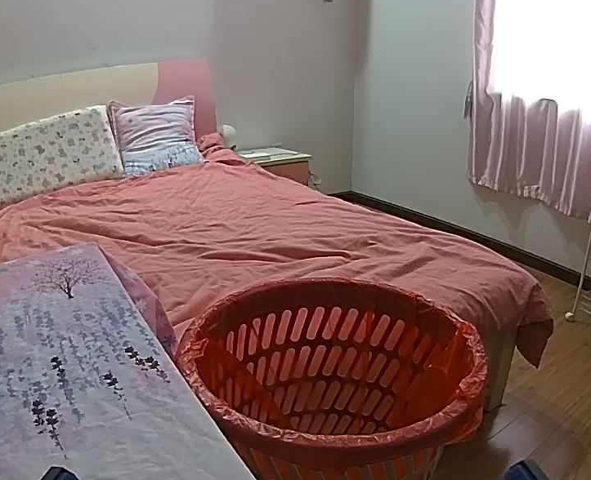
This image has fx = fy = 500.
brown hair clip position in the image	No brown hair clip in view
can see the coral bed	Yes
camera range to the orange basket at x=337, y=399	2 ft
